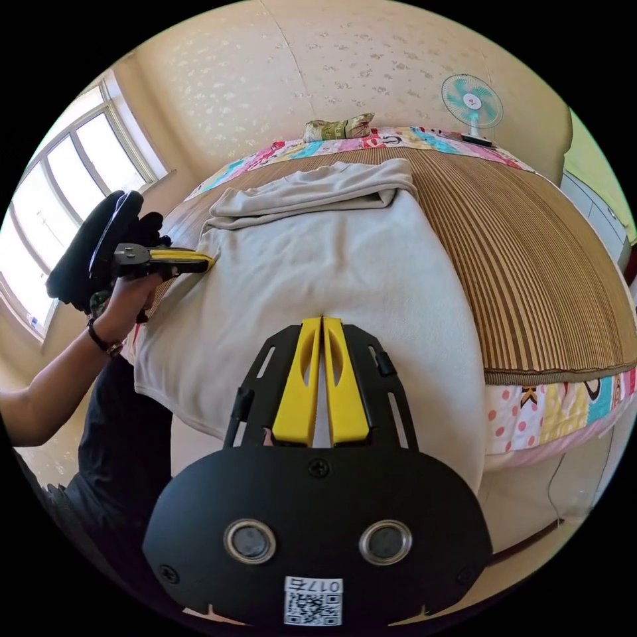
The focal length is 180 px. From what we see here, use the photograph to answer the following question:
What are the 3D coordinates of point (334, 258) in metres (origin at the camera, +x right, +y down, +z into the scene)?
(0.021, -0.083, 0.222)

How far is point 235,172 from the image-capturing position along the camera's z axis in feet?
2.99

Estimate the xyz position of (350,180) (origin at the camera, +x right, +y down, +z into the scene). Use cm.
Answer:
(5.9, -26.2, 27.5)

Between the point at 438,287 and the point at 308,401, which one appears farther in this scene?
the point at 438,287

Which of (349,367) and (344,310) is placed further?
(344,310)

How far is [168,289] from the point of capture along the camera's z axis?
12.24 inches

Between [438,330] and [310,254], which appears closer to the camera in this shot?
[438,330]

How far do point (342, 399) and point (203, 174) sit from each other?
2.39 m

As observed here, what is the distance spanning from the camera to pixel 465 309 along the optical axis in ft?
0.45

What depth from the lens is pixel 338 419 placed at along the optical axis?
64 millimetres

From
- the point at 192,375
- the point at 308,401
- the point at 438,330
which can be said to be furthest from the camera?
the point at 192,375

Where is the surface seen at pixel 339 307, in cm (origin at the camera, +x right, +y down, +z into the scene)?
(2.1, -1.7, 18.3)

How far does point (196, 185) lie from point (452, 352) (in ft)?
7.88

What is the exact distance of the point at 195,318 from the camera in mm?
245

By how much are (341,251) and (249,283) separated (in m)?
0.13

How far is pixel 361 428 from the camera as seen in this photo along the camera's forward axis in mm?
60

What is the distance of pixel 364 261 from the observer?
0.680ft

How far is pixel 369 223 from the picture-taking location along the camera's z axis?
0.24 metres

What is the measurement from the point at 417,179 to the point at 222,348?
526mm

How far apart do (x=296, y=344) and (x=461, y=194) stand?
462 mm

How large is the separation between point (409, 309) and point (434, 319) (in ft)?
0.08

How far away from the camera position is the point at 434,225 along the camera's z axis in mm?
234

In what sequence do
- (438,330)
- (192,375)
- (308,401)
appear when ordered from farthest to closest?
1. (192,375)
2. (438,330)
3. (308,401)
